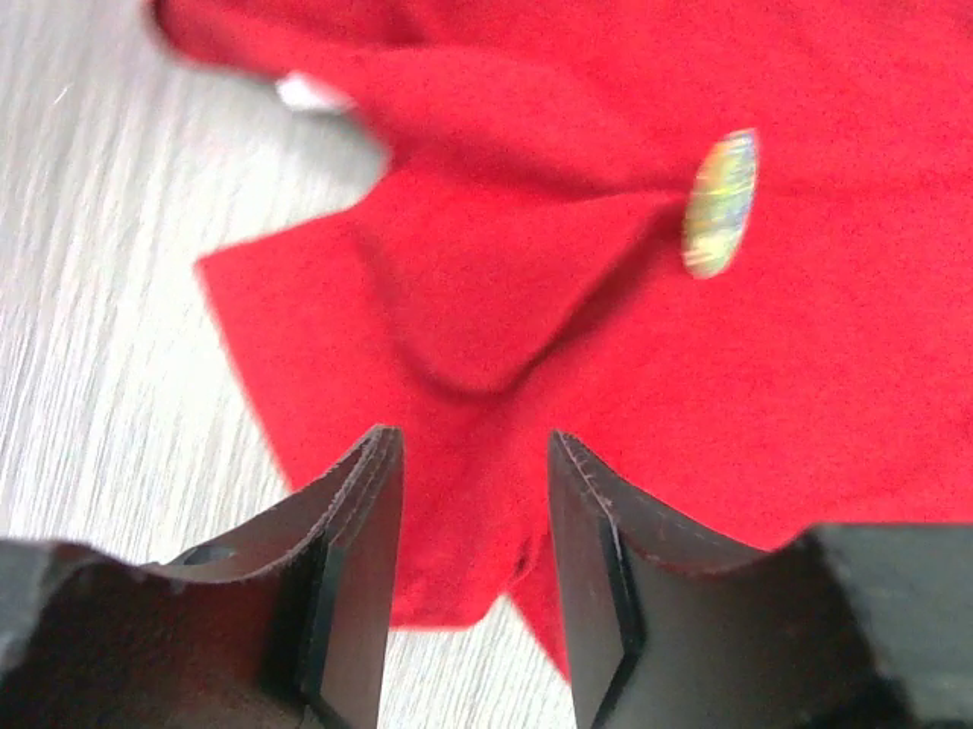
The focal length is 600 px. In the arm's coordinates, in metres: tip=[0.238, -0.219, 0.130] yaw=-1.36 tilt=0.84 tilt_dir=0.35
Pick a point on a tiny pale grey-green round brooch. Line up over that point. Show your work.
Tiny pale grey-green round brooch: at (721, 198)
Spot straight below the gripper: (516, 398)
Error right in the image ≈ 0.081 m
Error up in the image ≈ 0.082 m
Image right, in the arm's axes = (cos(yaw), sin(yaw)) = (cos(-1.36), sin(-1.36)) = (0.209, -0.978)
Image up, in the arm's axes = (-sin(yaw), cos(yaw)) = (0.978, 0.209)
Move = error right * image right + error up * image up = 0.081 * (0.209, -0.978) + 0.082 * (0.978, 0.209) = (0.097, -0.062) m
Goal = tip + move = (0.238, -0.219) + (0.097, -0.062) = (0.335, -0.281) m
Length of the move = sqrt(0.097^2 + (-0.062)^2) = 0.115 m
Lined up to begin with (within 0.02 m)? 0.115 >= 0.02, so no
